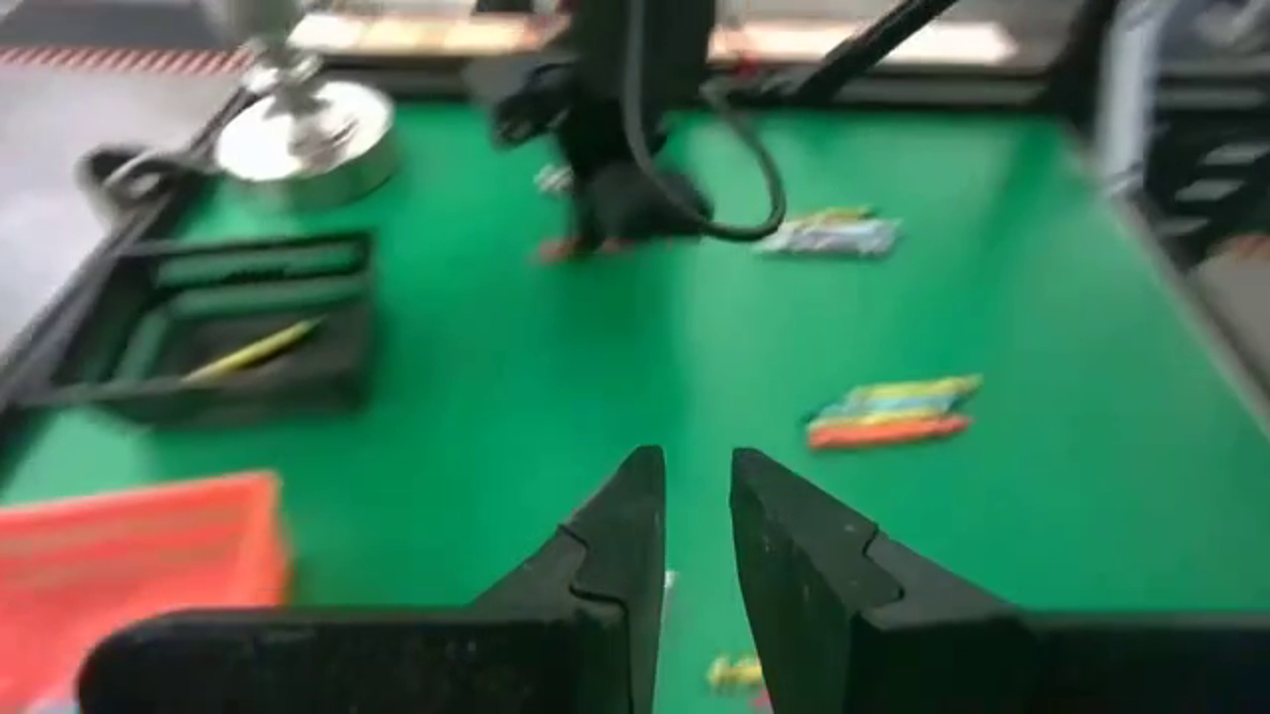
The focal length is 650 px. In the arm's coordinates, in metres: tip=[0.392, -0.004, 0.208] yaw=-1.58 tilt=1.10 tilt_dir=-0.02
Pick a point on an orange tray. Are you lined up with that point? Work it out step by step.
Orange tray: pixel (126, 556)
Spot straight below the gripper: below the image
Offset right in the image ≈ -0.248 m
Offset up in the image ≈ 0.075 m
Image right, in the arm's axes = (cos(yaw), sin(yaw)) = (cos(-1.58), sin(-1.58)) = (-0.009, -1.000)
Image up, in the arm's axes = (-sin(yaw), cos(yaw)) = (1.000, -0.009)
Move = offset right × image right + offset up × image up = -0.248 × (-0.009, -1.000) + 0.075 × (1.000, -0.009) = (0.077, 0.247) m
Goal = tip + move = (0.392, -0.004) + (0.077, 0.247) = (0.469, 0.243) m
Length of the move = √(0.077² + 0.247²) = 0.259 m
Lined up (within 0.02 m)? 0.259 ≥ 0.02, so no
